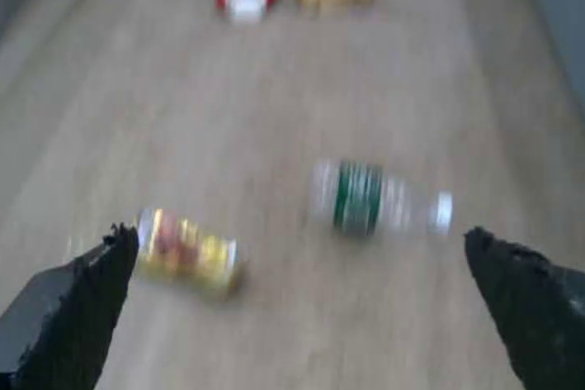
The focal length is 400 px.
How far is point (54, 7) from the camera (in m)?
1.083
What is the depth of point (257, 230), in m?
0.560
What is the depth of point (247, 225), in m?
0.568
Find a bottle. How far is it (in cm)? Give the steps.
Position in the image: (356, 197)
Edges: (310, 190), (451, 216)
Size in pixels = √((451 - 310)² + (216 - 190)²) = 143 px
True size ≈ 17.8 cm
Depth = focal length · true size / size in pixels = 400 · 17.8 / 143 = 49.8 cm
